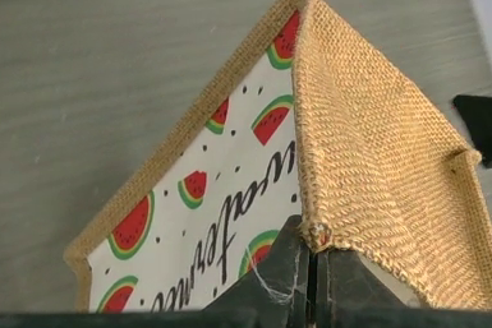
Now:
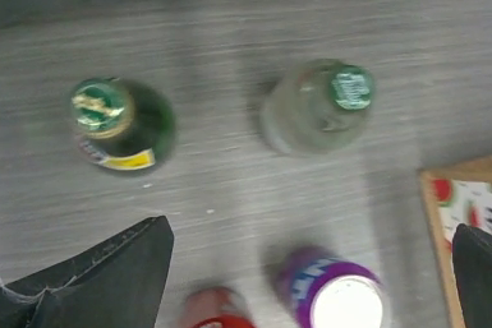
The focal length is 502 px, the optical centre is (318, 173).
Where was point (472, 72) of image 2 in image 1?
[116, 101]
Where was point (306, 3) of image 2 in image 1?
out of view
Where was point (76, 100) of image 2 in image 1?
out of view
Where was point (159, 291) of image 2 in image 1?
on the gripper
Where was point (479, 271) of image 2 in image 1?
on the gripper
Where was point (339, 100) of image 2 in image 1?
out of view
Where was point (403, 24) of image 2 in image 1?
[22, 59]
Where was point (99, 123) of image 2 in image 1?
out of view
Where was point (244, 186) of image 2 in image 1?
out of view
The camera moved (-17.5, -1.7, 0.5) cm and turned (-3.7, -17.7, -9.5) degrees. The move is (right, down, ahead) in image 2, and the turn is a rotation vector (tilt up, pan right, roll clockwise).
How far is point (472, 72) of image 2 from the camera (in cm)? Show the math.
In image 1: (116, 101)
Lens distortion: small
Without the rotation = (116, 101) rotated by (3.7, 17.7, 9.5) degrees = (295, 55)
Disparity in x = 295 - 472 = -177 px
Pixels from centre = 295 - 318 = -23 px
Depth = (focal length · move right - pixels from centre · move ahead) / disparity = (502 · (-17.5) - (-23) · 0.5) / (-177) = (-8785 - (-11.5)) / (-177) = -8773.5 / (-177) = 49.6 cm
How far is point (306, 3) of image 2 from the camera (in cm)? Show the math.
In image 1: out of view, so can't triangulate
Depth ≈ 44.9 cm
